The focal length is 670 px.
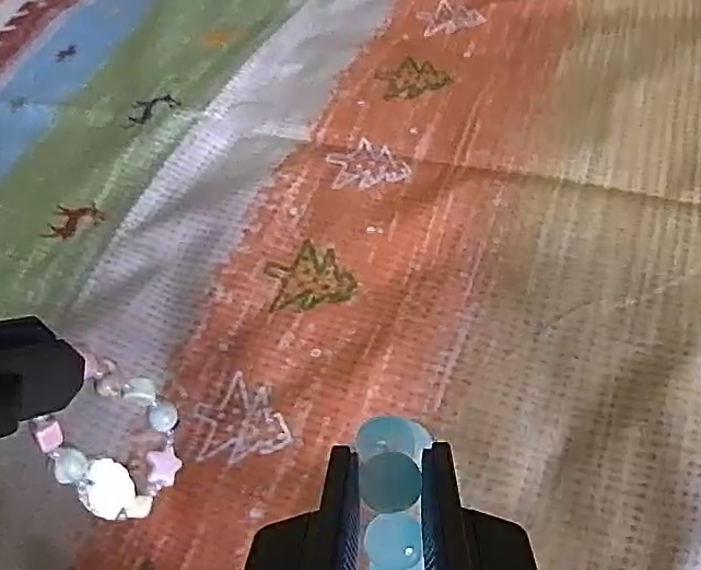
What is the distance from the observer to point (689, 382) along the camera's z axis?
0.222 metres

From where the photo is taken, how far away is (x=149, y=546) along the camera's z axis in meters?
0.229

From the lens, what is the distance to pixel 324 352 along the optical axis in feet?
0.869

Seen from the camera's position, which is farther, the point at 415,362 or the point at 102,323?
the point at 102,323

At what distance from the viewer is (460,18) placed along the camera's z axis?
1.243ft

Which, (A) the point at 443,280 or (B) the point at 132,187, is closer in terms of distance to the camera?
(A) the point at 443,280

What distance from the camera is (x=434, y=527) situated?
92 millimetres

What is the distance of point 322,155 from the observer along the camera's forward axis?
33.0 cm

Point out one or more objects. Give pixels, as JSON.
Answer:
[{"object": "pastel bracelet", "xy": [112, 470]}]

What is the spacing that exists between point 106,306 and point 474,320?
6.50 inches

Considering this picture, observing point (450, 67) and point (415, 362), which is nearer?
point (415, 362)

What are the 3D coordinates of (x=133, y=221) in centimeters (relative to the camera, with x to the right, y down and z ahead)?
(-10.9, -3.2, 32.6)

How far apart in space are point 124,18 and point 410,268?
1.089 feet

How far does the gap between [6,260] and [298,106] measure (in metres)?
0.180

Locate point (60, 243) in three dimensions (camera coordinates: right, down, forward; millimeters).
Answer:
(-152, -22, 328)

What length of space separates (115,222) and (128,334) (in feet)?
0.234

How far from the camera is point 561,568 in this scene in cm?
19.8

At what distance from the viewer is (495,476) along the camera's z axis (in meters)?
0.221
